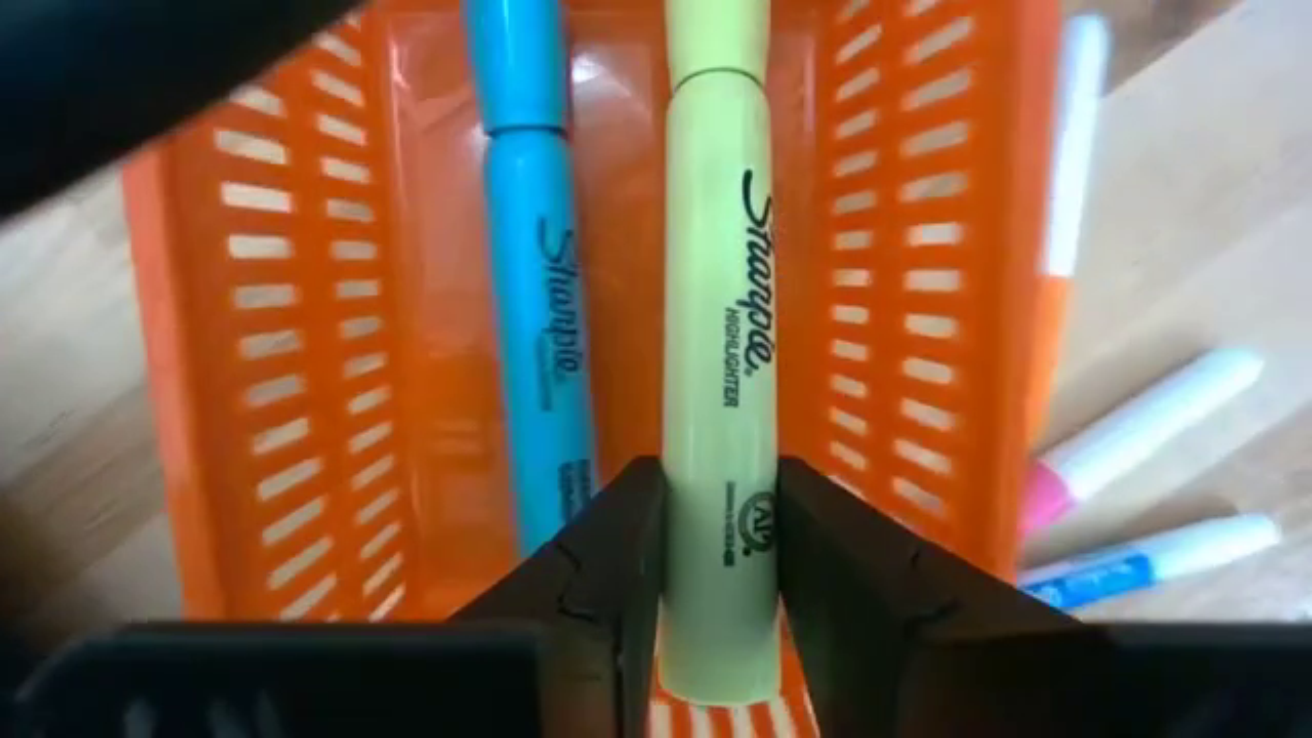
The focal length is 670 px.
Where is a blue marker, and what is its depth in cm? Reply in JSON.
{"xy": [517, 33], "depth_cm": 11.4}
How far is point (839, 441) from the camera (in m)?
0.13
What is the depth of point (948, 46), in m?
0.10
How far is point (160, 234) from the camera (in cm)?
8.3
